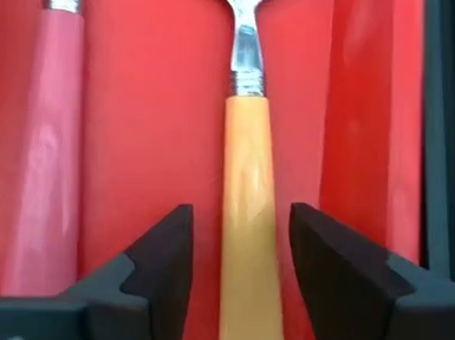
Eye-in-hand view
Is the fork @ (47, 116) left of the robot's gripper in this frame? Reply YES or NO. -> YES
What horizontal direction, left or right, takes the fork @ (47, 116) to the spoon @ (244, 116) in this picture? -> right
The gripper should steer clear of the spoon @ (244, 116). Does that mean moving down or up in the image? -> down
